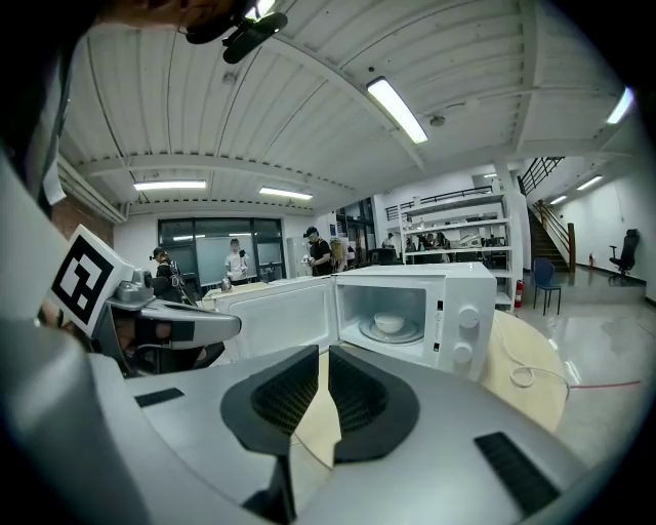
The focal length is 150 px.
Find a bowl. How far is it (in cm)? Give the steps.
Position in the image: (387, 323)
Edge pixels: (374, 321), (402, 326)
Size in pixels = √((402 − 374)² + (326 − 321)²) = 28 px
Physical size ≈ 8.7 cm
Distance from the camera = focal length × physical size / size in pixels = 150 × 8.7 / 28 = 46.6 cm
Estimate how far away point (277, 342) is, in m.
0.413
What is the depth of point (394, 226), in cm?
504.1
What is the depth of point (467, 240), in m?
2.148
